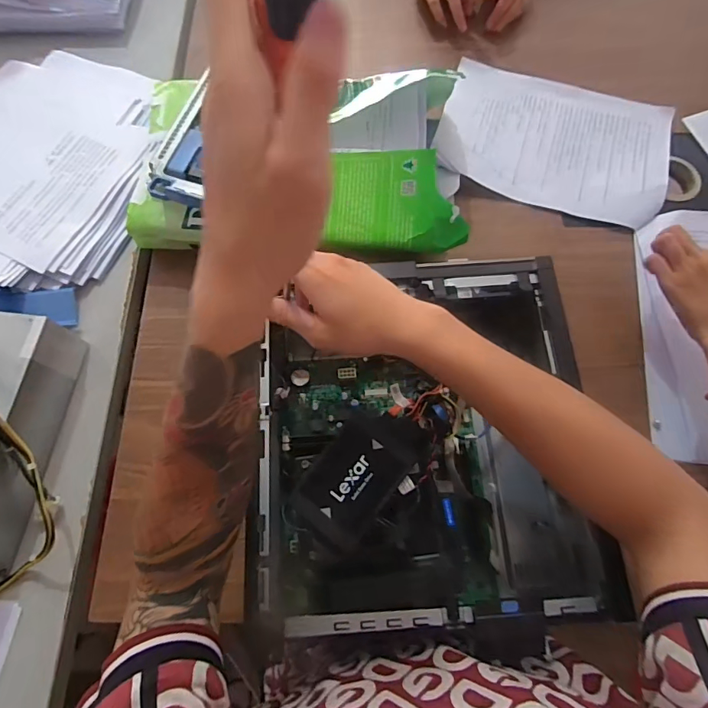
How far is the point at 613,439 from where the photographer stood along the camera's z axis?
1.041 ft

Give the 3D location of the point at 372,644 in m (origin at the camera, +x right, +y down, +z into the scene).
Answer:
(0.016, 0.241, 0.375)

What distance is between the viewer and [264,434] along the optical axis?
0.393 m

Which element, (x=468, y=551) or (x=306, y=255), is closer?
(x=306, y=255)

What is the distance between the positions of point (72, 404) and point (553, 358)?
19.47 inches

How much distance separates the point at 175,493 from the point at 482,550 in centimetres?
30.0

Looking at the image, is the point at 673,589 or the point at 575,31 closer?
the point at 673,589

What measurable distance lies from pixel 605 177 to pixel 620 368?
251 millimetres

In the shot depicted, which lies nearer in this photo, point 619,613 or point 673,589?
point 673,589

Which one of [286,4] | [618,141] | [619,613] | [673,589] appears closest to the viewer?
[286,4]

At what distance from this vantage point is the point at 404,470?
0.383 metres

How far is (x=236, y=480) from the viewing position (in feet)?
0.928

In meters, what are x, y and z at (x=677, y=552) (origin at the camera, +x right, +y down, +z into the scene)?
(0.209, 0.128, 0.292)

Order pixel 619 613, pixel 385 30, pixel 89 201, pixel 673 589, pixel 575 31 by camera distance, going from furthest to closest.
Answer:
pixel 575 31
pixel 385 30
pixel 89 201
pixel 619 613
pixel 673 589

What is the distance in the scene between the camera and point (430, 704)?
0.904 ft

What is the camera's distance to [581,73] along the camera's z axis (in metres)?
0.867

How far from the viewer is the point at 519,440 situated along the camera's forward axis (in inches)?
13.65

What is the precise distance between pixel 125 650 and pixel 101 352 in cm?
32.6

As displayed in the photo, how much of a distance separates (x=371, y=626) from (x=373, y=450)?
132 mm

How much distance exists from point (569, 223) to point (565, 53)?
0.530 meters

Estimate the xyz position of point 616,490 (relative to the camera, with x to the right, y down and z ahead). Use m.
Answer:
(0.180, 0.094, 0.311)

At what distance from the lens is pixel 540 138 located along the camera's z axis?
2.003 ft

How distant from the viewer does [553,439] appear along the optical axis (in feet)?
1.092
